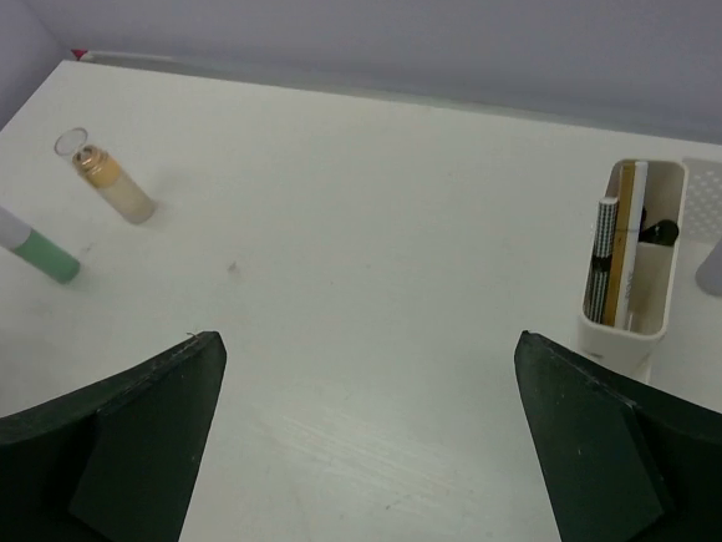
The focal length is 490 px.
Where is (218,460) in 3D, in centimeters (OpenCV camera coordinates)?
(-11.9, 15.9, 41.0)

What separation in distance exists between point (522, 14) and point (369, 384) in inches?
14.58

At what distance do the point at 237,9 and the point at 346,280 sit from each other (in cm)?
37.4

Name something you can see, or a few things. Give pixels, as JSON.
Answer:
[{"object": "clear cap", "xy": [71, 142]}]

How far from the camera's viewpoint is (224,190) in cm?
56.1

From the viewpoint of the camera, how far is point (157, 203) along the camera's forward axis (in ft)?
1.88

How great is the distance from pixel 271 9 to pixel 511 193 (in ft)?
1.16

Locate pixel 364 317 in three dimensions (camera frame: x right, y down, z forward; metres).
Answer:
(0.003, 0.042, 0.447)

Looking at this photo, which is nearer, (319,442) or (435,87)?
(319,442)

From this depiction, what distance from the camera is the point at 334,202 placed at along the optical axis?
51.9 centimetres

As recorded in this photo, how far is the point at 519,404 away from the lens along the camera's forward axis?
0.38 meters

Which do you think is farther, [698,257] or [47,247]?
[47,247]

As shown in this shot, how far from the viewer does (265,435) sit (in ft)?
1.35

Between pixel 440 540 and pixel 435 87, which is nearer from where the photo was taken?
pixel 440 540

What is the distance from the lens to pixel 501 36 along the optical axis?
0.49m

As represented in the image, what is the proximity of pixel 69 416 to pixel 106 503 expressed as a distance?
17 mm

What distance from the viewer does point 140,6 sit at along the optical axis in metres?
0.66

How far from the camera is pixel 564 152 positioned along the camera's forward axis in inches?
19.28
